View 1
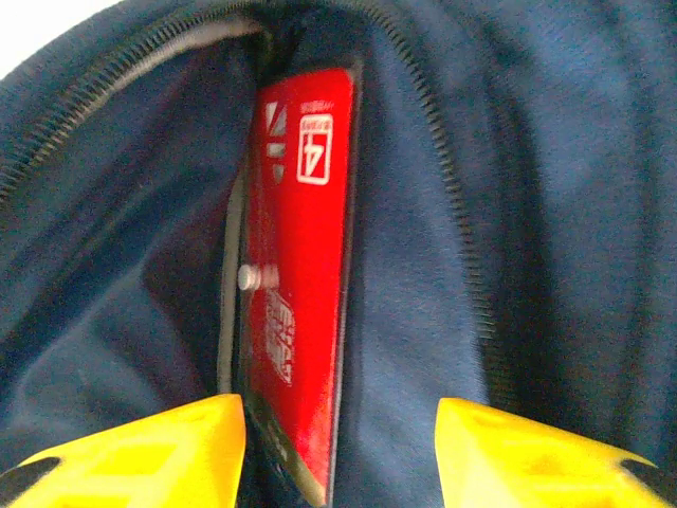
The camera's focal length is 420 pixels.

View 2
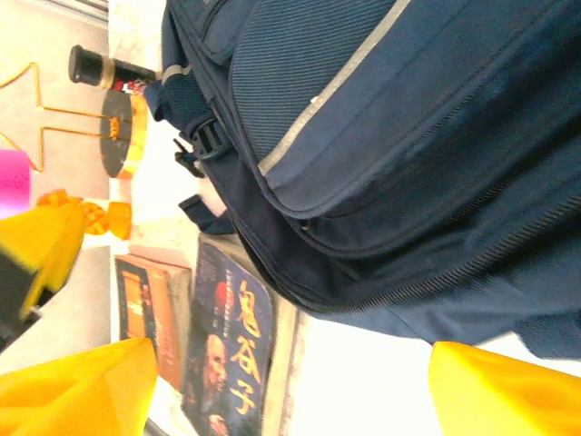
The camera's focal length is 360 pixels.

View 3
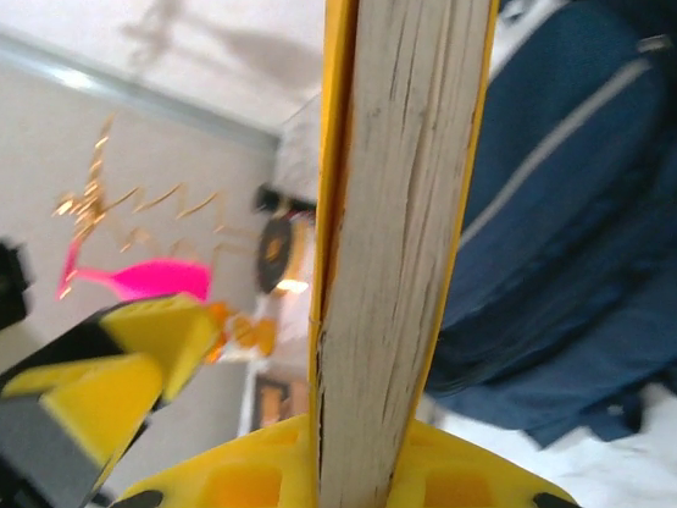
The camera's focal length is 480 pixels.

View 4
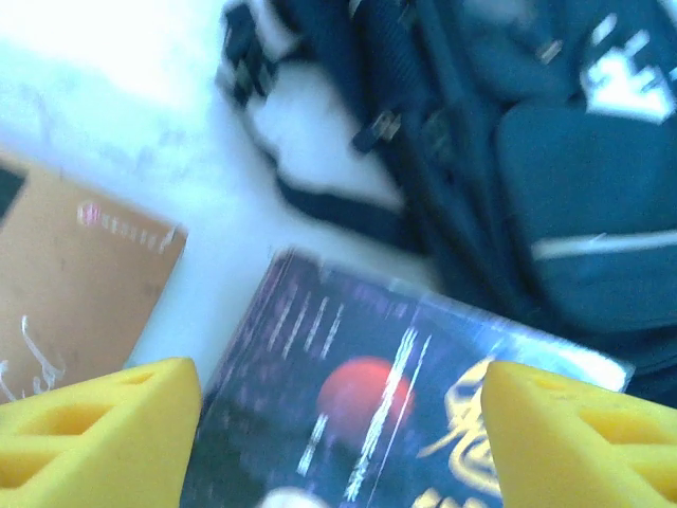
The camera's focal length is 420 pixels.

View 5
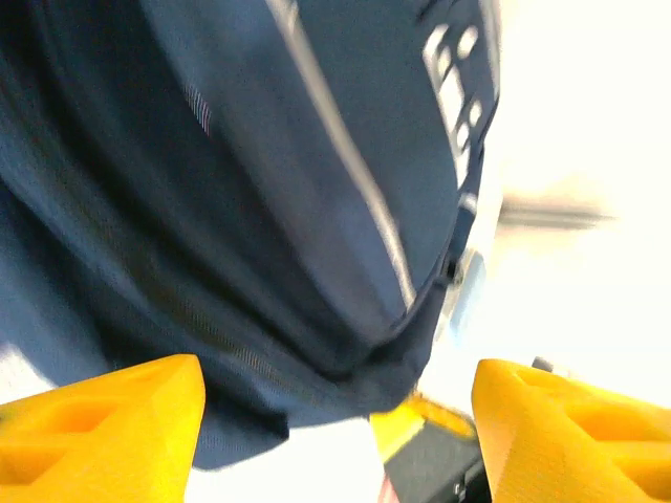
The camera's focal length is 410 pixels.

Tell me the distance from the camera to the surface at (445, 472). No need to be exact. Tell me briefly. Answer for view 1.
That's 0.09 m.
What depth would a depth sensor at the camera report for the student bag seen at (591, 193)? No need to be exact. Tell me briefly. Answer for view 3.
Depth: 0.28 m.
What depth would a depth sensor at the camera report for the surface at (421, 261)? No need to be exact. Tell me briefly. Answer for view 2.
Roughly 0.14 m.
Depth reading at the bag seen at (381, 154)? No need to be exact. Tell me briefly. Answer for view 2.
Looks like 0.16 m.
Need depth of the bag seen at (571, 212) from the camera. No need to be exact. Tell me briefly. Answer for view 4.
Depth: 0.27 m.
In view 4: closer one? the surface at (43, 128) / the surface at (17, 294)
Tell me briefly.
That's the surface at (17, 294).
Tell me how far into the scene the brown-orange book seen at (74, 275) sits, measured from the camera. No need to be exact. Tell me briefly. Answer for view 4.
Its depth is about 0.17 m.
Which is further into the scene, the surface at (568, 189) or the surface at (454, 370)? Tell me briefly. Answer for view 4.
That's the surface at (568, 189).
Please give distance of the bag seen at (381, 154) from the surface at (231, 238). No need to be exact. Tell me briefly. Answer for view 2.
Straight line: 0.21 m.
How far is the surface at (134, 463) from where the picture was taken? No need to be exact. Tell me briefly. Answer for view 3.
It's about 0.78 m away.
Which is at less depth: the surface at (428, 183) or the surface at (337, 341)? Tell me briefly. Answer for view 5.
The surface at (337, 341) is closest.
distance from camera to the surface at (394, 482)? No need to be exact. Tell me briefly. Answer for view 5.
Roughly 0.23 m.
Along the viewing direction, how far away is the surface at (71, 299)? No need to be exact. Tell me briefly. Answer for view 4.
Estimated at 0.17 m.
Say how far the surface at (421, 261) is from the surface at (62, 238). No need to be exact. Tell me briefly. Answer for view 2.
Somewhere around 0.20 m.
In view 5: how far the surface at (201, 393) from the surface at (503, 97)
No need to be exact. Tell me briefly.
About 0.69 m, straight-line.
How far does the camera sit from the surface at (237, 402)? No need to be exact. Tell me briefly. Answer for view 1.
I'd estimate 0.09 m.
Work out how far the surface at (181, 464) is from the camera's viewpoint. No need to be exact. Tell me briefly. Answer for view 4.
Somewhere near 0.09 m.
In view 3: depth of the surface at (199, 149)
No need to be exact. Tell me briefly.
Approximately 0.93 m.
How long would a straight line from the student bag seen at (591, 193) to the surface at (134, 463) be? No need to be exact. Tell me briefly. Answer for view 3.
The distance is about 0.79 m.
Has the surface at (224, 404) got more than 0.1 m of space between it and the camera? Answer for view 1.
No.
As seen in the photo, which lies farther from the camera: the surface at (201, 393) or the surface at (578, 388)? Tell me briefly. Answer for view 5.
The surface at (201, 393).
